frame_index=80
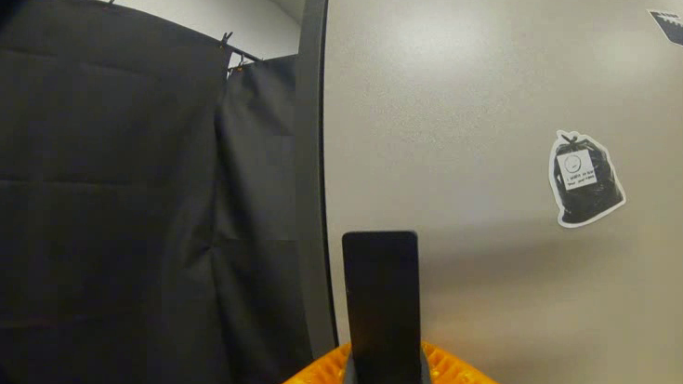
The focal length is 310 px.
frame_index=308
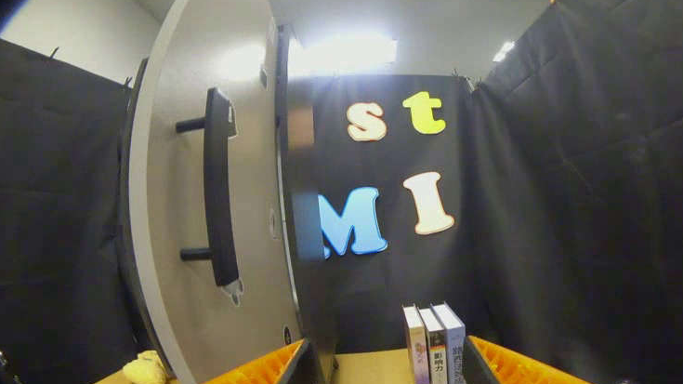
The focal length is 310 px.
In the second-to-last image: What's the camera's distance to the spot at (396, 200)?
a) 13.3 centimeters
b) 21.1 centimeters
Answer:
a
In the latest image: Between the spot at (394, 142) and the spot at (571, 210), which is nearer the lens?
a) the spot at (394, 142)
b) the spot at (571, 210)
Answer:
b
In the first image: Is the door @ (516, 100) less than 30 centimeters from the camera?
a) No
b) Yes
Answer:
b
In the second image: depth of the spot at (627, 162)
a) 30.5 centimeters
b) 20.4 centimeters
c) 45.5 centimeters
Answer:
c
